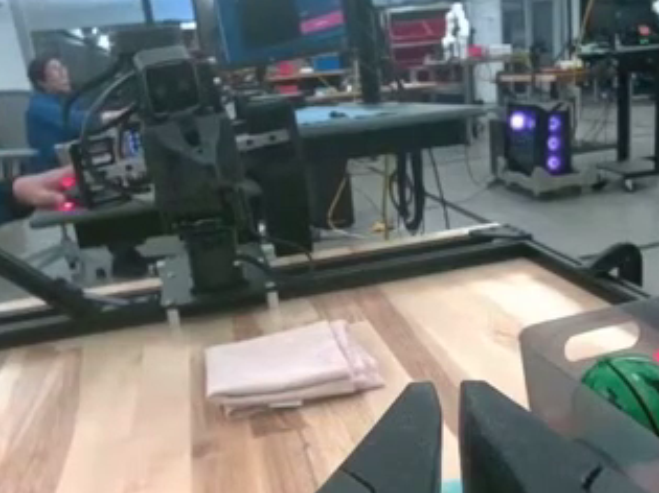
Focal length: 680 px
Query: What's nearer the camera in this picture, the surface at (480, 420) or the surface at (641, 468)?
Result: the surface at (480, 420)
Query: Give me the range from the camera to the surface at (653, 24).
Result: 393.8 centimeters
Query: How far does the surface at (15, 366) lie from the point of view of this shot?
Result: 66.5 centimeters
Query: The surface at (480, 420) and the surface at (256, 306): distance?
Result: 67.2 centimeters
